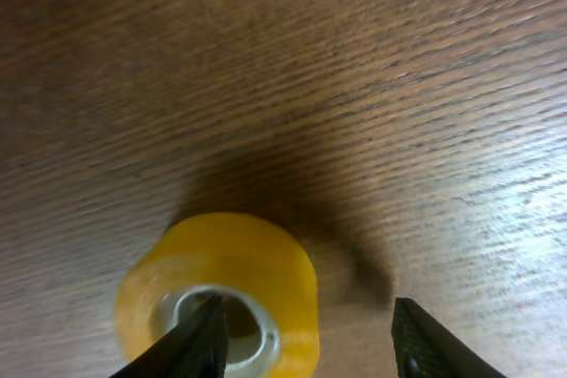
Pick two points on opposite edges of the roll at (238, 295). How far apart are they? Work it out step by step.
Physical size ≈ 5.1 cm
Edges: (117, 295), (317, 295)
Size in the image = 317 − 117 = 200 px
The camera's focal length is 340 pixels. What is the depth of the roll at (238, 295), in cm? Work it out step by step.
Distance = focal length × physical size / size in the image = 340 × 5.1 / 200 = 8.7 cm
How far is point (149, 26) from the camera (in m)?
0.08
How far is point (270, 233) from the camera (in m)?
0.09
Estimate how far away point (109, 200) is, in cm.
9.4
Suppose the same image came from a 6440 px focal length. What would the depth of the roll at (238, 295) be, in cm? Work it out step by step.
Distance = focal length × physical size / size in the image = 6440 × 5.1 / 200 = 164.2 cm
